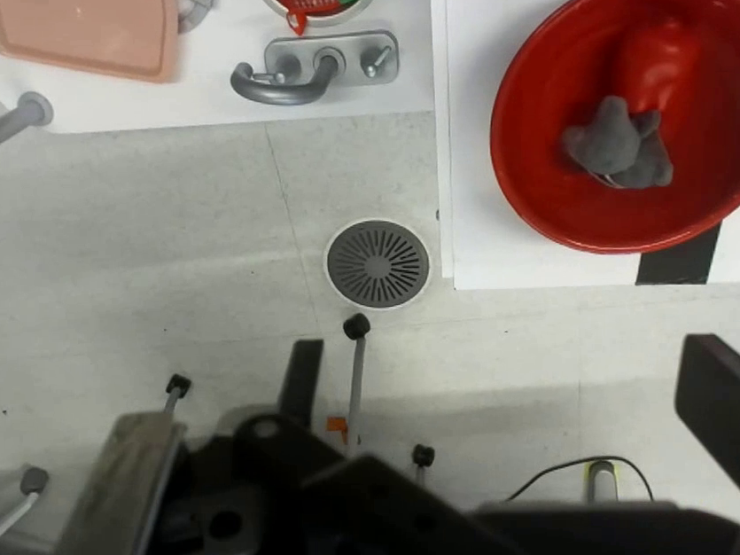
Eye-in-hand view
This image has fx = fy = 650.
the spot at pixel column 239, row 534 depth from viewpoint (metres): 0.12
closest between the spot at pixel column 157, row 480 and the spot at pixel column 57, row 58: spot at pixel column 157, row 480
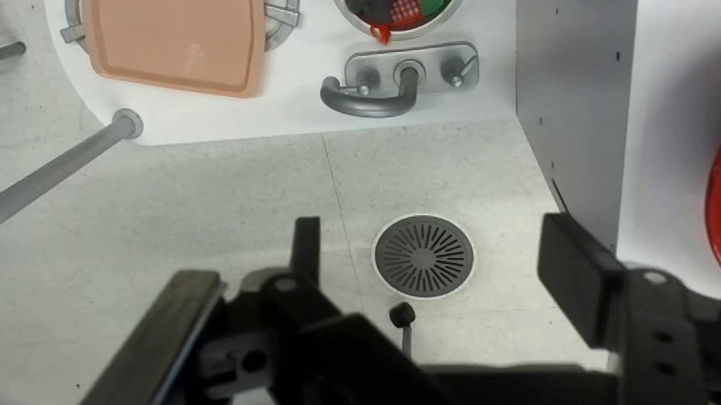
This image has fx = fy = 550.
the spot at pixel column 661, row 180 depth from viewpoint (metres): 0.30
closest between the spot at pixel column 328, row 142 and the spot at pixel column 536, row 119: spot at pixel column 536, row 119
